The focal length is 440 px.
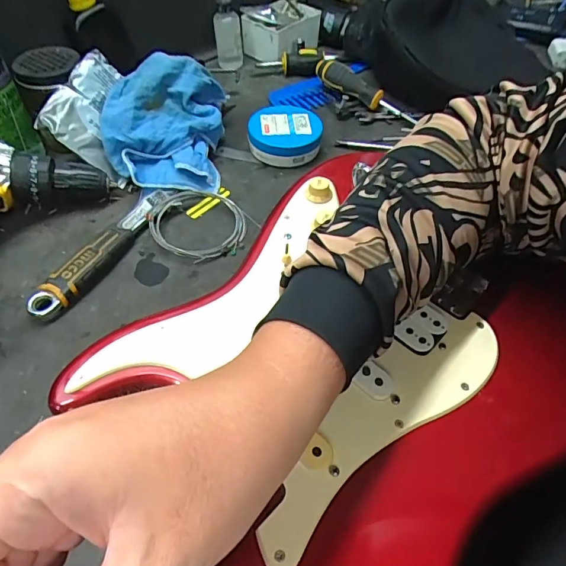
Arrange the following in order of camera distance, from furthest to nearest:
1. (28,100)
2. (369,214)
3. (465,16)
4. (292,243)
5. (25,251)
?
(465,16)
(28,100)
(25,251)
(292,243)
(369,214)

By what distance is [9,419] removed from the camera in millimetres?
316

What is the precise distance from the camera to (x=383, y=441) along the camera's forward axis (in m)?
0.266

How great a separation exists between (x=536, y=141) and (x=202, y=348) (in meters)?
0.251

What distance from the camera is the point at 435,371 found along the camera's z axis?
0.966 ft

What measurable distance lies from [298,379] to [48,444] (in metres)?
0.099

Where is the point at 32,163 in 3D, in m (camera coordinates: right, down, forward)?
(-0.235, -0.112, 0.416)

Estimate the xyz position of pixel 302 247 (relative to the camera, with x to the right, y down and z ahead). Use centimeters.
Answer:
(1.6, -2.9, 35.9)

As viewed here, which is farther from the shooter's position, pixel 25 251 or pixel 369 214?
pixel 25 251

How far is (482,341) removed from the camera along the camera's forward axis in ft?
1.018

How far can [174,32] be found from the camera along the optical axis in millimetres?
692

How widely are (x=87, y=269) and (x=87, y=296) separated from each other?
0.024m

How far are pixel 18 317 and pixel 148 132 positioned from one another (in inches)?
8.70

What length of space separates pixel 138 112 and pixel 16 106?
121 mm

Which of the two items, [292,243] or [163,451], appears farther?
[292,243]

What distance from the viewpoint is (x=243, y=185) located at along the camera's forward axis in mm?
482

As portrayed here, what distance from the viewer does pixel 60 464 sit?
14.7 cm

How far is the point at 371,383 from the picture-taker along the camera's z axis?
28.2cm

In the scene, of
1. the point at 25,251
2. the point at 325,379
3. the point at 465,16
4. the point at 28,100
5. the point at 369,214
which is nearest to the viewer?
the point at 325,379

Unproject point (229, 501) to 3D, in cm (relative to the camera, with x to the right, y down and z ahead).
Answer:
(-1.9, 7.9, 16.1)

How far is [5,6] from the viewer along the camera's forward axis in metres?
0.454

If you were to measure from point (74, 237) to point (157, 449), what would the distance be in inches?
12.91

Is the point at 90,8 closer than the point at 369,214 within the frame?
No
